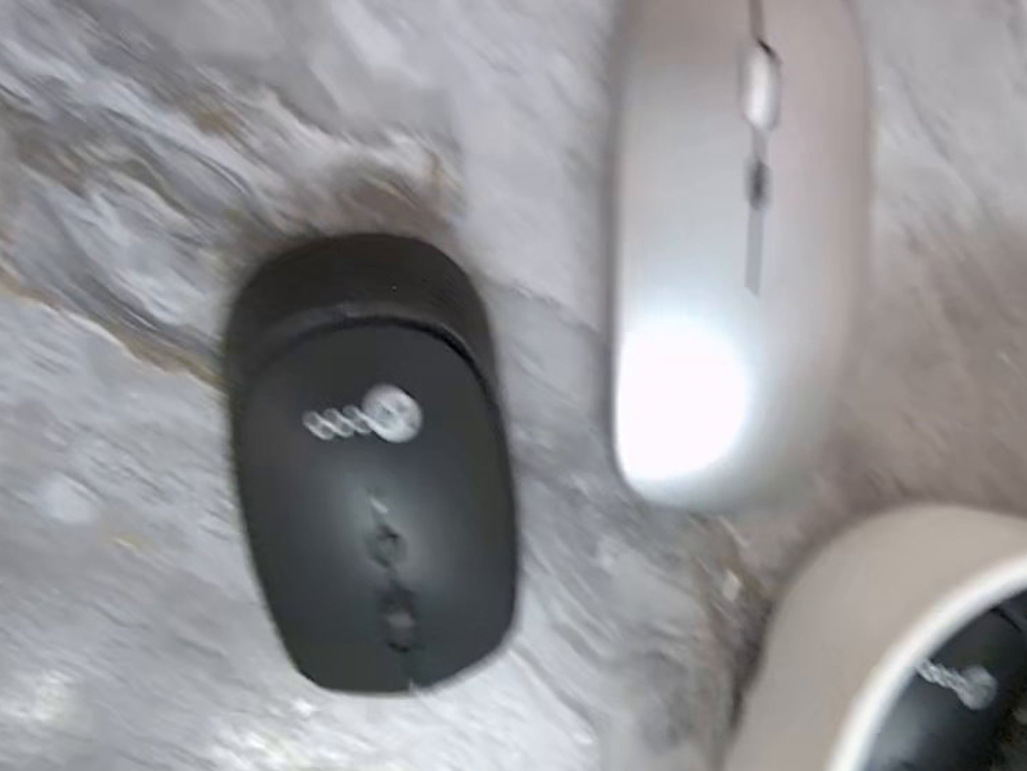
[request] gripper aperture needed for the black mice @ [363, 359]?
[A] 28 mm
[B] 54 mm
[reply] B
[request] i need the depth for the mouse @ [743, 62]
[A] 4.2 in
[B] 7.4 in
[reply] B
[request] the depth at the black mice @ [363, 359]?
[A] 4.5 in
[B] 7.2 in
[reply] B
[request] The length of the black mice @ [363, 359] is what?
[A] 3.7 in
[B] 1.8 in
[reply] A
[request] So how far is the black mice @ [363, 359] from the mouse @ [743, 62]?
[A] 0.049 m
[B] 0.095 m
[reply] B
